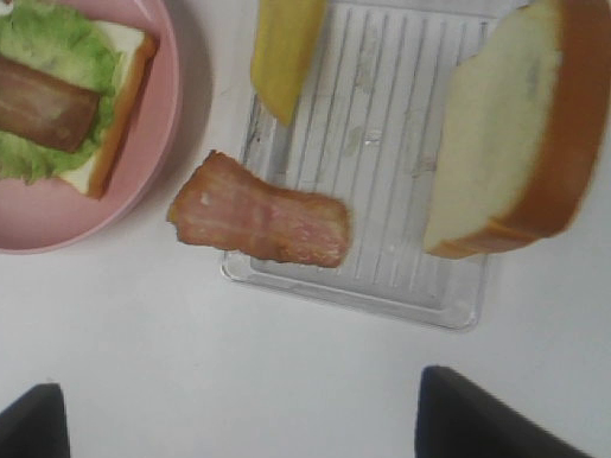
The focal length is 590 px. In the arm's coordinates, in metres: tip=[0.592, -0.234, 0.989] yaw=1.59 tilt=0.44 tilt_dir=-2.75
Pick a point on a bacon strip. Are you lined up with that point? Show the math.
Bacon strip: pixel (227, 210)
Where the gripper would land: (289, 332)
Offset right in the image ~ -0.028 m
Offset up in the image ~ 0.065 m
Image right, in the arm's axes = (cos(yaw), sin(yaw)) = (cos(1.59), sin(1.59)) = (-0.019, 1.000)
Image up, in the arm's axes = (-sin(yaw), cos(yaw)) = (-1.000, -0.019)
Move = offset right * image right + offset up * image up = -0.028 * (-0.019, 1.000) + 0.065 * (-1.000, -0.019) = (-0.064, -0.029) m
New position = tip + move = (0.592, -0.234) + (-0.064, -0.029) = (0.528, -0.263) m
Length of the move = sqrt((-0.064)**2 + (-0.029)**2) = 0.070 m
Lined up (within 0.02 m)? 0.070 >= 0.02, so no
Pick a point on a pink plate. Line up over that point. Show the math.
Pink plate: pixel (11, 216)
Where the gripper would land: (289, 332)
Offset right in the image ~ -0.180 m
Offset up in the image ~ 0.072 m
Image right, in the arm's axes = (cos(yaw), sin(yaw)) = (cos(1.59), sin(1.59)) = (-0.019, 1.000)
Image up, in the arm's axes = (-sin(yaw), cos(yaw)) = (-1.000, -0.019)
Move = offset right * image right + offset up * image up = -0.180 * (-0.019, 1.000) + 0.072 * (-1.000, -0.019) = (-0.069, -0.181) m
New position = tip + move = (0.592, -0.234) + (-0.069, -0.181) = (0.523, -0.415) m
Length of the move = sqrt((-0.069)**2 + (-0.181)**2) = 0.194 m
Already lined up (within 0.02 m)? 0.194 >= 0.02, so no
